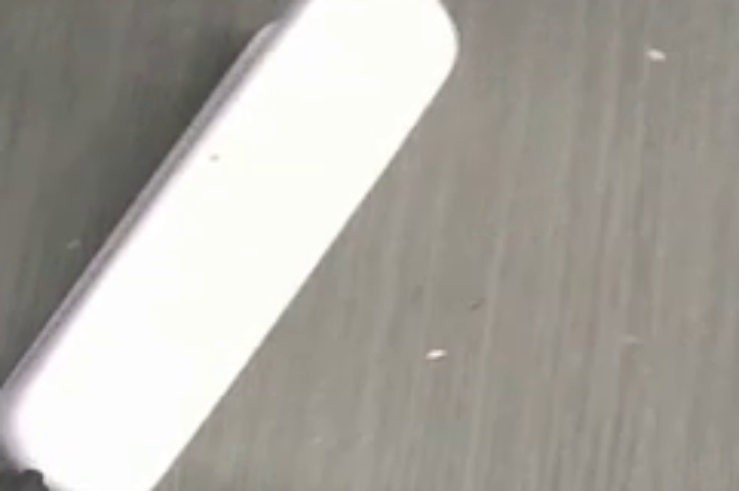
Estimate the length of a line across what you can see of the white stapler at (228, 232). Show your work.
True size ≈ 3.0 cm
Edge pixels: (153, 178), (303, 286)
Size in pixels = √((303 - 153)² + (286 - 178)²) = 185 px
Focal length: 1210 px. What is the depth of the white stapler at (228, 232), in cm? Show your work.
Distance from the camera = focal length · true size / size in pixels = 1210 · 3.0 / 185 = 19.6 cm
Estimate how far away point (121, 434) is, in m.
0.192
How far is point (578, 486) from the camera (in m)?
0.270
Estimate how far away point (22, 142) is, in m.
0.228
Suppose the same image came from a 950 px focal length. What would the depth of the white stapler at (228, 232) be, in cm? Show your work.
Distance from the camera = focal length · true size / size in pixels = 950 · 3.0 / 185 = 15.4 cm
